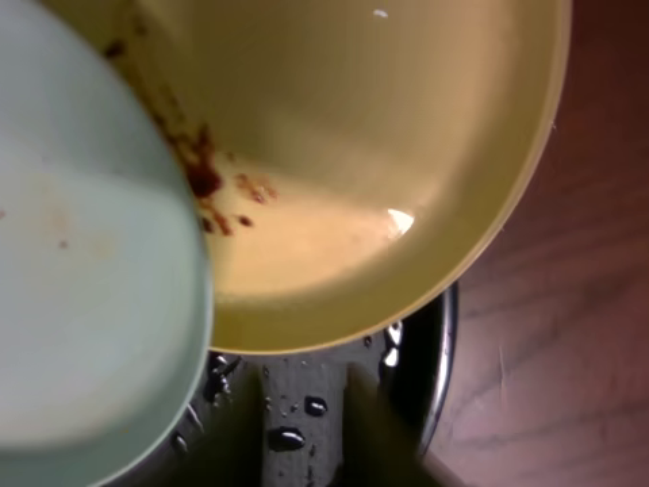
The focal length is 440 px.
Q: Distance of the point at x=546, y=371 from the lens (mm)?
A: About 192 millimetres
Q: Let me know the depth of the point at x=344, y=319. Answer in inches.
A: About 6.1 inches
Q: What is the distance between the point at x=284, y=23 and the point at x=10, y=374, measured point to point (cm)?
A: About 16.7 centimetres
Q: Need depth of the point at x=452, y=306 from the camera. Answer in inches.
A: About 6.7 inches
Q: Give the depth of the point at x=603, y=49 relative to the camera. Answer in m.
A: About 0.157 metres
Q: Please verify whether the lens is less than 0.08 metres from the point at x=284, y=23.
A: No
